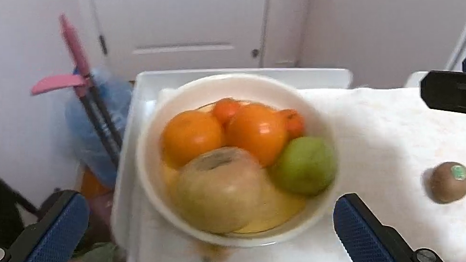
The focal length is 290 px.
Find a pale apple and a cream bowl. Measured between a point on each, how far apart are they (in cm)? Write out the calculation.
Pale apple: at (222, 187), depth ≈ 20.0 cm
Cream bowl: at (233, 80), depth ≈ 33.6 cm
Difference in the image plane ≈ 9.1 cm
Depth difference = 33.6 - 20.0 = 13.6 cm
Distance = sqrt(difference in the image plane^2 + depth difference^2) = sqrt(9.1^2 + 13.6^2) = 16.4 cm
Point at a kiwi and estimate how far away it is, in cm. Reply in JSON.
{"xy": [450, 181], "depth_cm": 23.0}
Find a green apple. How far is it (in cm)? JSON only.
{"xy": [305, 165], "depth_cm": 23.8}
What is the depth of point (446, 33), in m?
0.42
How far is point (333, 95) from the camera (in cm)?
35.6
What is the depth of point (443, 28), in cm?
42.7
